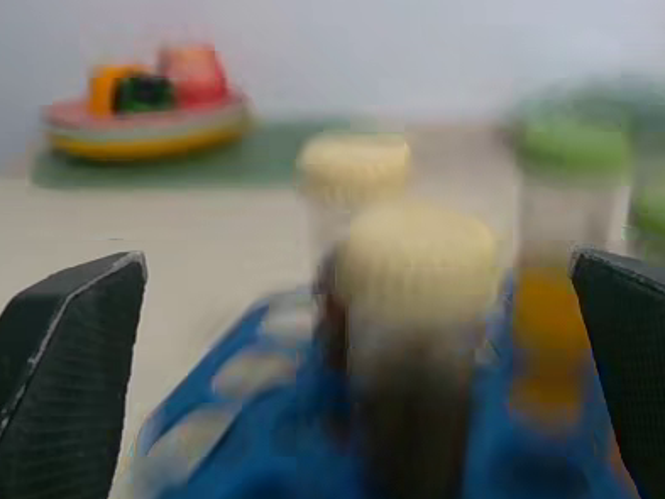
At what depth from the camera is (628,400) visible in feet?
0.294

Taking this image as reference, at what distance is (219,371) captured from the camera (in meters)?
0.218

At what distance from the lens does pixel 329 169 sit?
0.612ft

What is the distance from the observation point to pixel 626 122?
21.51 inches

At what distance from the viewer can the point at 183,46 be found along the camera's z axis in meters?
0.683

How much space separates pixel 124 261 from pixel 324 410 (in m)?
0.115

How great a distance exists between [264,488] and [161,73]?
583 millimetres

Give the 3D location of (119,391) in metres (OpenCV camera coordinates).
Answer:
(-0.028, 0.019, 0.090)

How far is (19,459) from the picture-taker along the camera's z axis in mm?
61

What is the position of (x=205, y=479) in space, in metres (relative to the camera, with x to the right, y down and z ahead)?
(-0.031, 0.056, 0.166)

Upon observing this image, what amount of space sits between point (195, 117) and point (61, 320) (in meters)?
0.550

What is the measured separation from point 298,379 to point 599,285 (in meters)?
0.129

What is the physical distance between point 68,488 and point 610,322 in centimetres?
7.2

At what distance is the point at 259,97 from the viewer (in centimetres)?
71.5

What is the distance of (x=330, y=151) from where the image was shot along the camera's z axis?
0.634 feet

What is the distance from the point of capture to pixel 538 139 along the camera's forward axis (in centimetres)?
19.2

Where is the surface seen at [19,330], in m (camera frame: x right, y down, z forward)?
(-0.033, 0.008, 0.069)
